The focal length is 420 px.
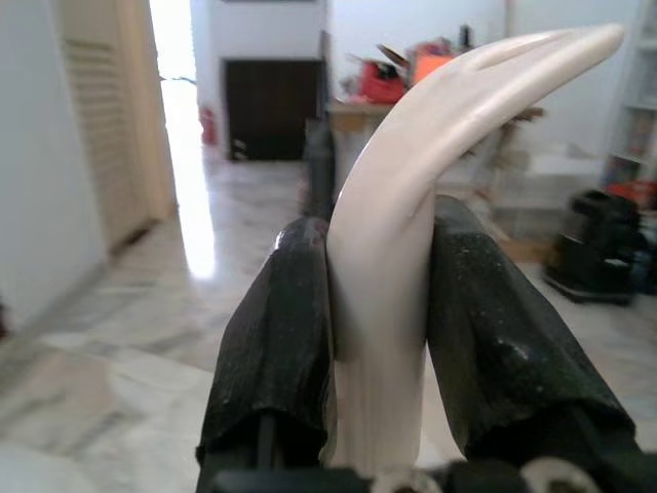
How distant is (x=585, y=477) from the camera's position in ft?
0.234

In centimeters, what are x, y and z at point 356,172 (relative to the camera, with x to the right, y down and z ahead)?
(0.5, -1.3, 7.6)

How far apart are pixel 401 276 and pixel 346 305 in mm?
12

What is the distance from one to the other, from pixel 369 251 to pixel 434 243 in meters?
0.012

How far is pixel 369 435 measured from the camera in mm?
91

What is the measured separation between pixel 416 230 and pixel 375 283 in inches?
0.47

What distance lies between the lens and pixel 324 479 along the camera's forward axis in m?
0.073

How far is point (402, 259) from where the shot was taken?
0.236ft

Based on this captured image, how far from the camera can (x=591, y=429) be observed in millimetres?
74

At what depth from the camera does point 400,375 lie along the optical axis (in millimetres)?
84

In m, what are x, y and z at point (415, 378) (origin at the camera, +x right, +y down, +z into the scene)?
(0.019, 0.030, 0.090)

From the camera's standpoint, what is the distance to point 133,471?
36.10 inches

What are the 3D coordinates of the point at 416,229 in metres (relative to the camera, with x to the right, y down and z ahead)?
(0.015, -0.002, 0.071)

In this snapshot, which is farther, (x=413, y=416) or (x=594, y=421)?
(x=413, y=416)

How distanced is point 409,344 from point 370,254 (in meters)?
0.021

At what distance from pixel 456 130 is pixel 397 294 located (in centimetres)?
2.9

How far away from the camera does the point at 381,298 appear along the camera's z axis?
7.5cm

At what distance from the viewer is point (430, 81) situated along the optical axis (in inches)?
2.86

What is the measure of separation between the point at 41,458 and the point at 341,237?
1195 millimetres
